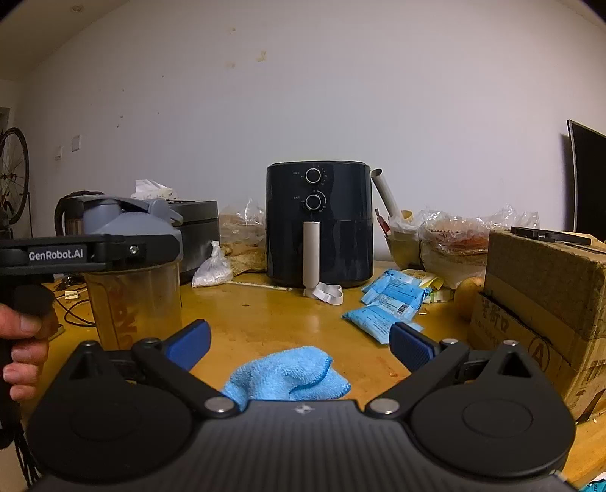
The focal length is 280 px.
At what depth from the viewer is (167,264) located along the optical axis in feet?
0.618

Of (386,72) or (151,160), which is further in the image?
(151,160)

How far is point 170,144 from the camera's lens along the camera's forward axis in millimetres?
1110

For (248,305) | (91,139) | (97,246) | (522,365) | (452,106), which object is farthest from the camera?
(91,139)

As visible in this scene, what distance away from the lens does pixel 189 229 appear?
66.9 centimetres

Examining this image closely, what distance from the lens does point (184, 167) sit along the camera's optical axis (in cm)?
111.9

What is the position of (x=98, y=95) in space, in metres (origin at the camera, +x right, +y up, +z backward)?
(-1.175, 0.936, -1.122)

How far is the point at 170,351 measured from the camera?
96mm

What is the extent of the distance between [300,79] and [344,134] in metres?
0.302

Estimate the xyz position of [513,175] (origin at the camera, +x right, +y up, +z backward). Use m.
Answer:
(0.896, 0.337, -0.898)

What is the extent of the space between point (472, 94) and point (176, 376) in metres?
1.303

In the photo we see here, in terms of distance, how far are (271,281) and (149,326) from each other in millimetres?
530

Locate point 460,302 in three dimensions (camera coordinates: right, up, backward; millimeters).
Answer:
(284, -83, -435)

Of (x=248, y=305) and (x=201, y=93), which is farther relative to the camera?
(x=201, y=93)

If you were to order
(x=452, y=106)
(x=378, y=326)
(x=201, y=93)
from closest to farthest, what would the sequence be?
1. (x=378, y=326)
2. (x=452, y=106)
3. (x=201, y=93)

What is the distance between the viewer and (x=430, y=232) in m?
0.534

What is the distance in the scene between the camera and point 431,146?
94.7 cm

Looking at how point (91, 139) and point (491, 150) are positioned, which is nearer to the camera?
point (491, 150)

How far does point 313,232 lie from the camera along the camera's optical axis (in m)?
0.563

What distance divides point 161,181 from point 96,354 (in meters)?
1.269

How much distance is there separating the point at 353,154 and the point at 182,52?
99.2 centimetres

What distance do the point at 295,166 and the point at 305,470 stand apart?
0.611 m

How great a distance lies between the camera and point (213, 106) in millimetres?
1052
